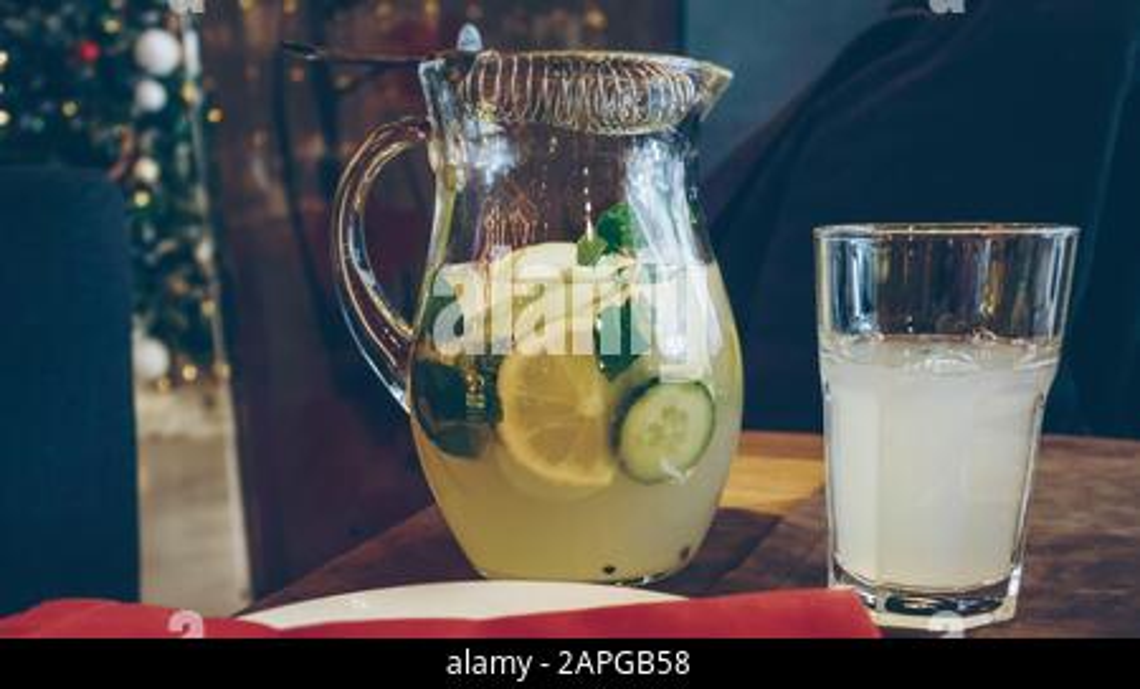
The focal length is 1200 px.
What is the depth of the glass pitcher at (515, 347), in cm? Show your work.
Opposite edges: (554, 49), (554, 581)
Physical span: about 26.2 cm
Apparent span = 581 - 49 = 532 px
Depth = focal length * physical span / apparent span = 1200 * 26.2 / 532 = 59.1 cm
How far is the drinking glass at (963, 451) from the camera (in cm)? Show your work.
Opposite edges: (945, 222), (945, 632)
Physical span: about 19.7 cm
Apparent span = 632 - 222 = 410 px
Depth = focal length * physical span / apparent span = 1200 * 19.7 / 410 = 57.7 cm
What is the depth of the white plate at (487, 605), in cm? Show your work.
Opposite edges: (239, 616), (683, 597)
Physical span: about 18.1 cm
Apparent span = sqrt((683 - 239)^2 + (616 - 597)^2) = 444 px
Depth = focal length * physical span / apparent span = 1200 * 18.1 / 444 = 48.9 cm
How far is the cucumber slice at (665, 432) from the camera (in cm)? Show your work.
Opposite edges: (665, 383), (665, 480)
Physical span: about 4.7 cm
Apparent span = 480 - 383 = 97 px
Depth = focal length * physical span / apparent span = 1200 * 4.7 / 97 = 58.1 cm
